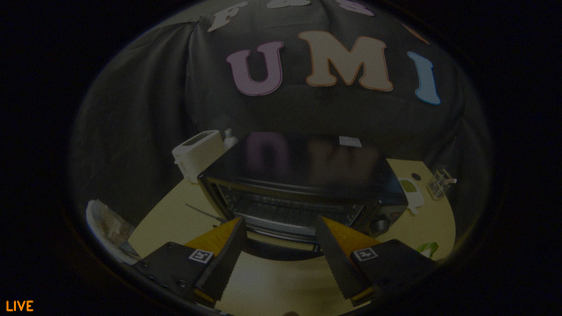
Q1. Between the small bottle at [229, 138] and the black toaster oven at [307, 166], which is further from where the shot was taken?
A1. small bottle

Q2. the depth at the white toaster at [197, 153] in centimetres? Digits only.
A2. 43.8

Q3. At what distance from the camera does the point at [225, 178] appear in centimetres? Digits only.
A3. 20.3

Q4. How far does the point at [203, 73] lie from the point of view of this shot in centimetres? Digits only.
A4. 53.4

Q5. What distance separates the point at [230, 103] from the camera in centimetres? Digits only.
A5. 63.0

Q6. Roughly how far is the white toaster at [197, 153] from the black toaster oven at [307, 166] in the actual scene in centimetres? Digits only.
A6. 40.6

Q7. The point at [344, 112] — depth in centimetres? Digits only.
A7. 51.4

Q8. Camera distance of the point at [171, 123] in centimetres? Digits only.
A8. 58.9

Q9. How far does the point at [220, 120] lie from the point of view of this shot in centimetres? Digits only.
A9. 70.4

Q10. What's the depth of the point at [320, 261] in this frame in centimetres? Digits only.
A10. 23.1

